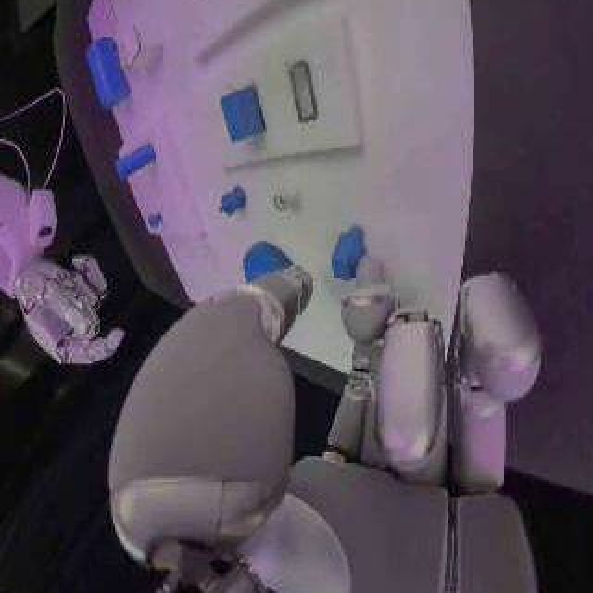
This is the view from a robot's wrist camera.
What depth does the camera see the spot at pixel (295, 58) at? I need it in cm. -> 10.4
If I'm looking through this camera, how far away is the spot at pixel (278, 197)? I need it in cm. -> 15.1
From the camera's point of view, which is nearer: the spot at pixel (151, 121) or the spot at pixel (451, 251)? -> spot at pixel (451, 251)
Could you check which is nearer to the camera, the spot at pixel (462, 104) or the spot at pixel (212, 60)? -> spot at pixel (462, 104)
At what distance from the camera does the spot at pixel (319, 223) appear? I need it in cm. -> 16.1
